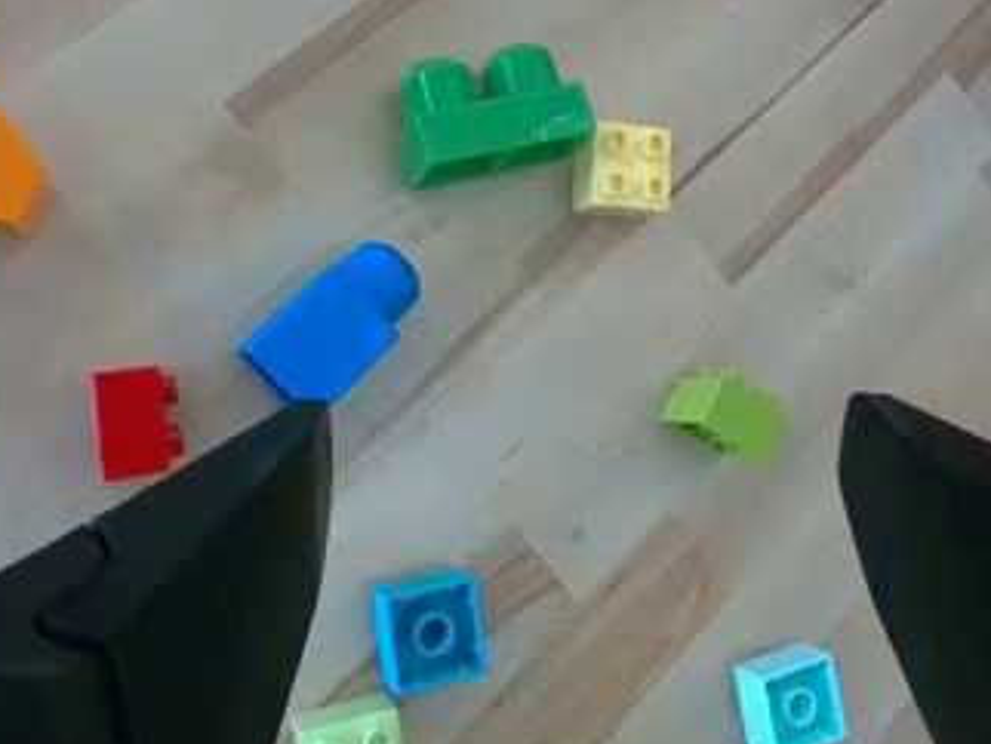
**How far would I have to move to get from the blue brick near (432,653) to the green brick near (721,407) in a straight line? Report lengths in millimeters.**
approx. 131 mm

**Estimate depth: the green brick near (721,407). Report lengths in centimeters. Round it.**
approx. 36 cm

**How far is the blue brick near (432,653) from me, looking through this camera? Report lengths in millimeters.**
approx. 322 mm

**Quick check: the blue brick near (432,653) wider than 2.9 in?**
nope

